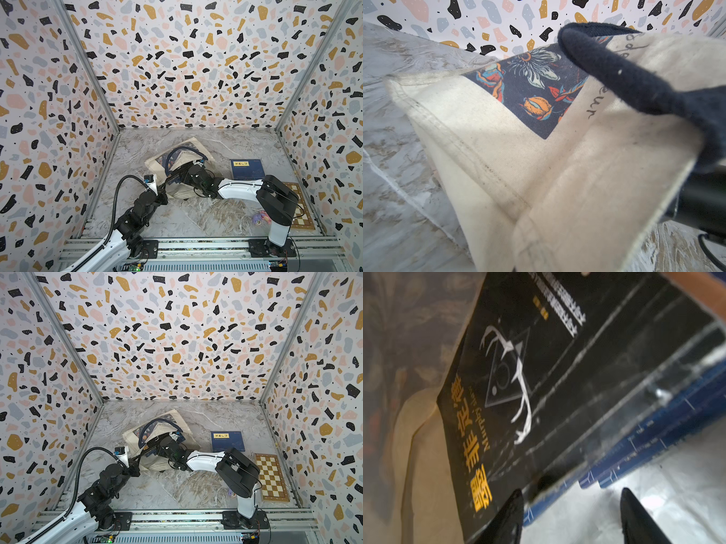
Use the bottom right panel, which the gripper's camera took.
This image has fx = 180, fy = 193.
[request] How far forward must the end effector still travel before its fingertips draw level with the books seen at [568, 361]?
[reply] 2.1 centimetres.
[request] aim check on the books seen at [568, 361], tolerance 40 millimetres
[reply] No.
